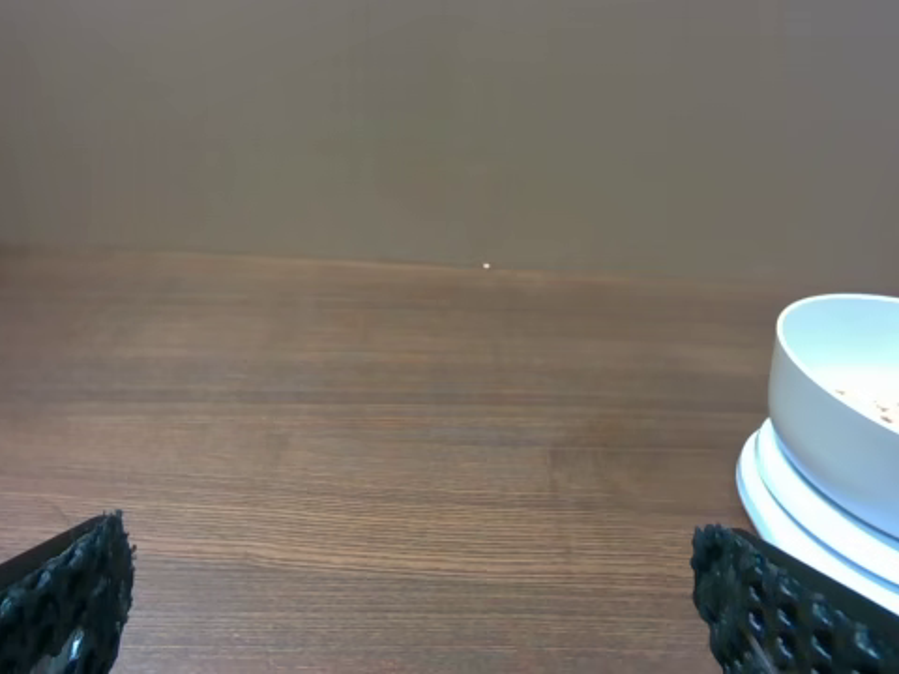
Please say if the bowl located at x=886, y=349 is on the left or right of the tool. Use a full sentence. Measured against the claw, the bowl located at x=886, y=349 lies right.
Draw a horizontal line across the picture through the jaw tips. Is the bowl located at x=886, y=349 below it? No.
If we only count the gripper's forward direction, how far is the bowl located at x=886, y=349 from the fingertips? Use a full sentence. In the gripper's forward direction, the gap from the tips to the bowl located at x=886, y=349 measures 9.9 in.
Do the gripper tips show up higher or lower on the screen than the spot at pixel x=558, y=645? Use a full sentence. The gripper tips are higher in the image.
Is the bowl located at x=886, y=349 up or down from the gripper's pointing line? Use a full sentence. In the gripper's own frame, pointing straight at the bowl located at x=886, y=349 requires the gripper to move down.
